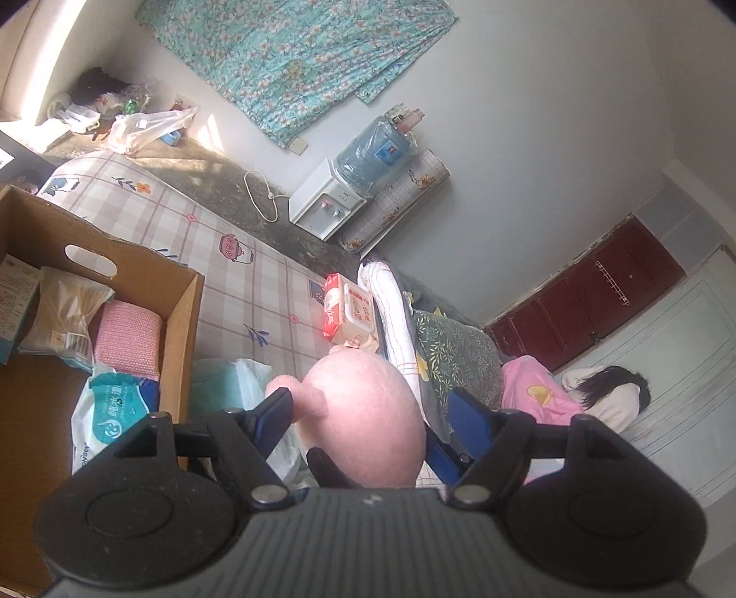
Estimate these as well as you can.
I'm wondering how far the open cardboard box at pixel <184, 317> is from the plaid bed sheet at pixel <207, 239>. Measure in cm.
That's roughly 30.4 cm.
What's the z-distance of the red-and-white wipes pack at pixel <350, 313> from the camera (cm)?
Around 67.9 cm.
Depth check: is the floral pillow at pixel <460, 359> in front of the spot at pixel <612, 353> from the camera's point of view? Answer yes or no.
Yes.
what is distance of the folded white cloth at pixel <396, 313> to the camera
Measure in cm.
75.4 cm from the camera.
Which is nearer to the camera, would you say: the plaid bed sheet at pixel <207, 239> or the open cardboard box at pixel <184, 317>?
The open cardboard box sits closer.
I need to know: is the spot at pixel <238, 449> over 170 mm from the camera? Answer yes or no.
No.
